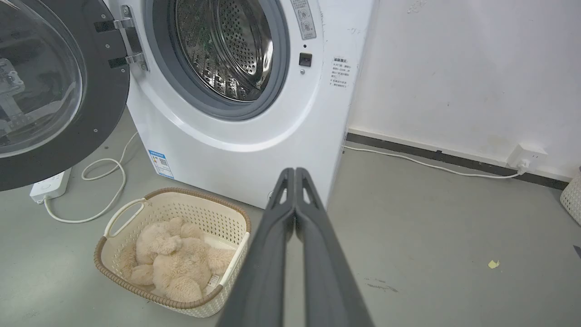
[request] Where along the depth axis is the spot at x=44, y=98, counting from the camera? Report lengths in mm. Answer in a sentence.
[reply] The spot at x=44, y=98 sits 390mm from the camera.
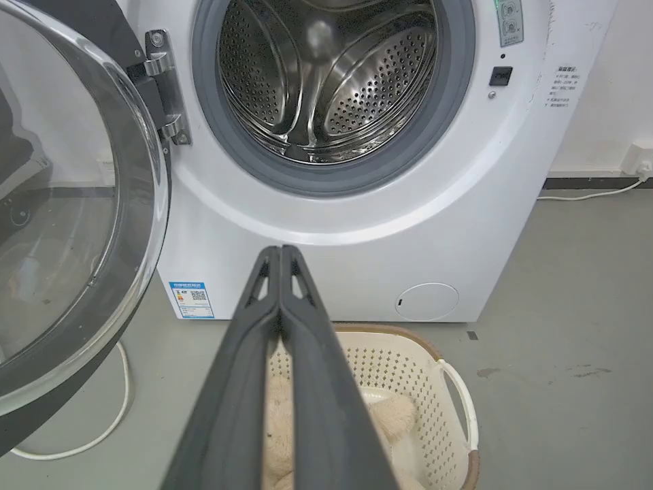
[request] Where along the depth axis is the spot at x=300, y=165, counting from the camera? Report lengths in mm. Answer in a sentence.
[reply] The spot at x=300, y=165 sits 508mm from the camera.
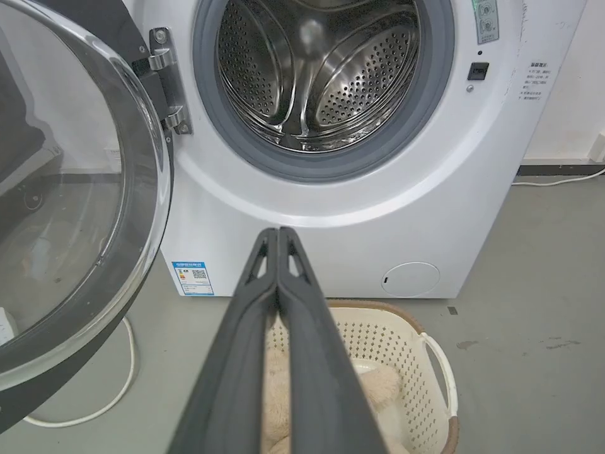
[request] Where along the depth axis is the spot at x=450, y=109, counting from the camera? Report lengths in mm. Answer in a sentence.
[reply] The spot at x=450, y=109 sits 432mm from the camera.
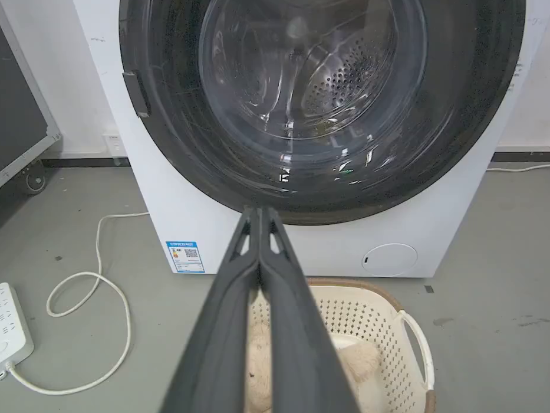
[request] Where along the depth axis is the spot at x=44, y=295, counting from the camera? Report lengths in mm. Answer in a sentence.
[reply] The spot at x=44, y=295 sits 697mm from the camera.
